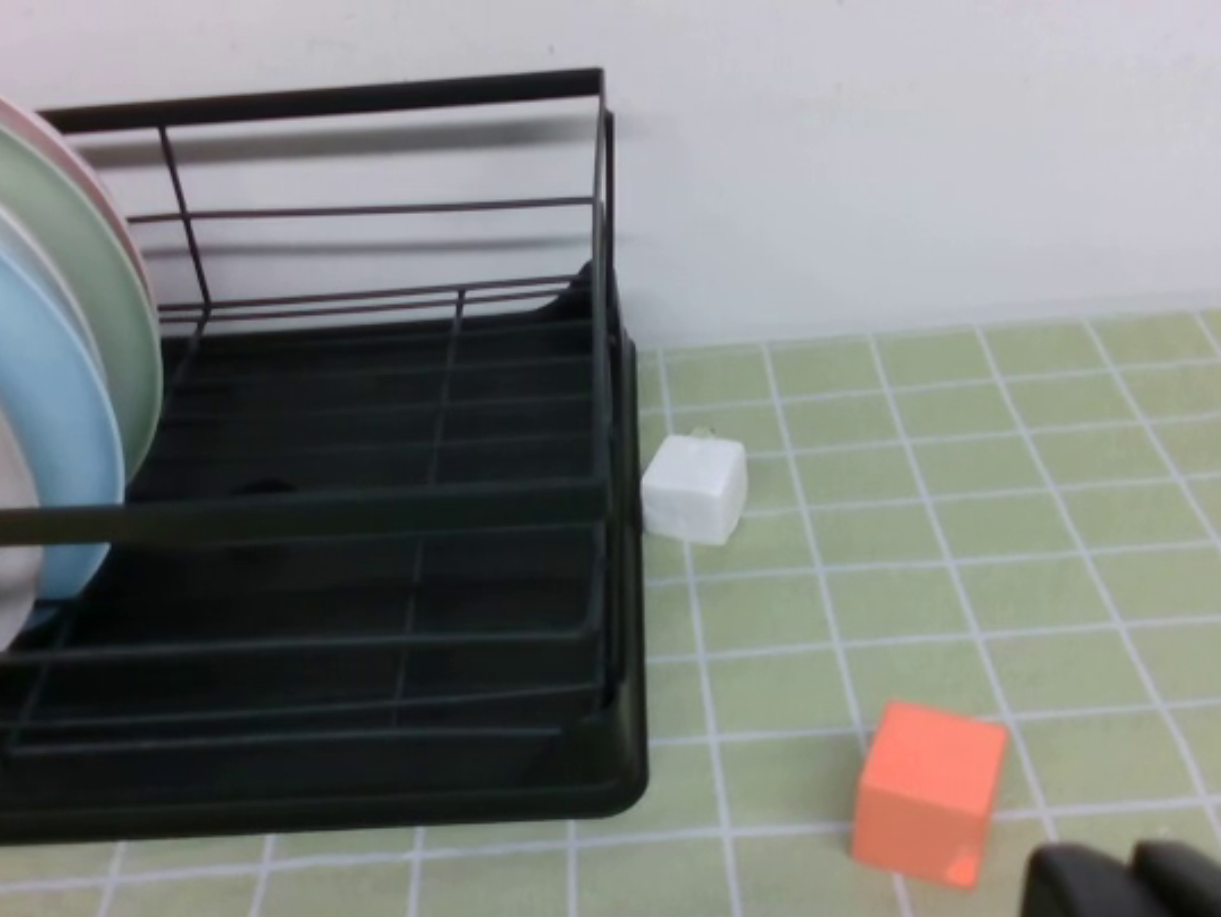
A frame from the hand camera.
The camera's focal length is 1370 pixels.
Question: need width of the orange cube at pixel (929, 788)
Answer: approx. 0.039 m

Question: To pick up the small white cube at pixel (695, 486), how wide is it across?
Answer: approx. 0.047 m

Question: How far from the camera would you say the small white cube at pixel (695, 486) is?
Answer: approx. 0.564 m

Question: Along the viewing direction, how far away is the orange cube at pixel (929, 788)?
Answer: approx. 0.411 m

